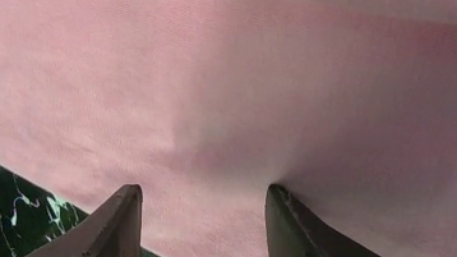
Compared with the jaws, the pink cloth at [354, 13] is off to the right.
Seen from the camera, the pink cloth lies at a depth of 111 millimetres.
